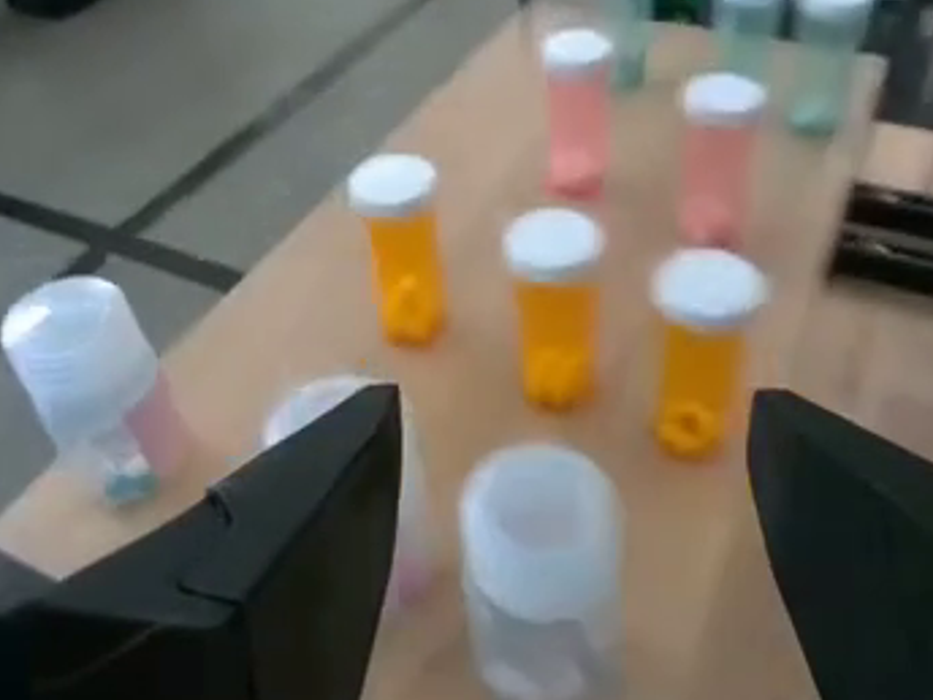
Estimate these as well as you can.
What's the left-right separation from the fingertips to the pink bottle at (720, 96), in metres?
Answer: 0.061 m to the right
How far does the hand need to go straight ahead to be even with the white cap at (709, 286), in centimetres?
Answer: 11.8 cm
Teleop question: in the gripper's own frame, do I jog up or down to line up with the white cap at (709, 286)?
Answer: down
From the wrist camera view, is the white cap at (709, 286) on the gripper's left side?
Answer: no
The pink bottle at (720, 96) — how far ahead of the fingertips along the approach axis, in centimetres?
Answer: 21.2 cm
